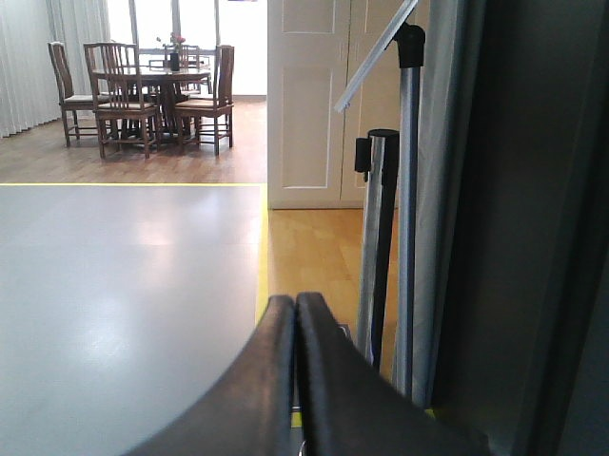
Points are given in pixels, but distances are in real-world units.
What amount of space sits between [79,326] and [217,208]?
4.754 feet

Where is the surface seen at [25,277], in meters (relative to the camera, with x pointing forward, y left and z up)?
(2.229, 1.262, -0.324)

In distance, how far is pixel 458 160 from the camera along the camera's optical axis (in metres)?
0.978

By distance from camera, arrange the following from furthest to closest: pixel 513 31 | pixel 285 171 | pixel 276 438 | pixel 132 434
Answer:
pixel 285 171, pixel 132 434, pixel 513 31, pixel 276 438

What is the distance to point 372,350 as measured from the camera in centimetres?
104.6

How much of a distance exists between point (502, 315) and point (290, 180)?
2554 mm

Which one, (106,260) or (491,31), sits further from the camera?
(106,260)

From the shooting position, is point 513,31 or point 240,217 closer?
point 513,31

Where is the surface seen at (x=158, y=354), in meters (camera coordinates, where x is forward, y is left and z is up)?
(1.660, 0.473, -0.514)

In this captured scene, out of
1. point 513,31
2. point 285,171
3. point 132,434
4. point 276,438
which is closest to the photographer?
point 276,438

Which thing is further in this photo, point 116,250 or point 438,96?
point 116,250

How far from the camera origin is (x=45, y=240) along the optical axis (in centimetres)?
266.5

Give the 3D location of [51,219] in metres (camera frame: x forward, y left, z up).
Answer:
(2.992, 1.527, -0.067)

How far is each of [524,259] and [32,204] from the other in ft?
10.784

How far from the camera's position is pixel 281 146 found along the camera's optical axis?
127.92 inches

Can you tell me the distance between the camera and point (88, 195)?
336.6 cm

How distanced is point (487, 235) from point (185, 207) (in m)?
2.530

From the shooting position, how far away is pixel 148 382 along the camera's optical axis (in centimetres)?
152.5

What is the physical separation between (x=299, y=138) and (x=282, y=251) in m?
0.913

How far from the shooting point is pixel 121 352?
1.673 metres

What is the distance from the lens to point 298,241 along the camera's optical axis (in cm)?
265.7

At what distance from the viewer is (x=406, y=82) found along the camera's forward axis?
2.583 feet

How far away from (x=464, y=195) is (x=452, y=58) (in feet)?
0.921
